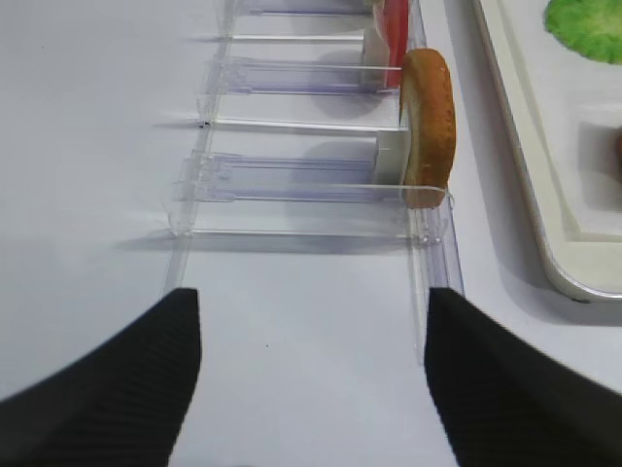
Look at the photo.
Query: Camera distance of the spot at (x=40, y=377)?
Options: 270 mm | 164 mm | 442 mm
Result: 270 mm
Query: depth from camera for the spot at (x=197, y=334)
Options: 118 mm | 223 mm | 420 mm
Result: 118 mm
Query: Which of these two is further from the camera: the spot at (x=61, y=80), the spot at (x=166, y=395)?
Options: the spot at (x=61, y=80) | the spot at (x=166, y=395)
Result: the spot at (x=61, y=80)
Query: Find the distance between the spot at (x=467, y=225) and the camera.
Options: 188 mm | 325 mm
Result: 325 mm
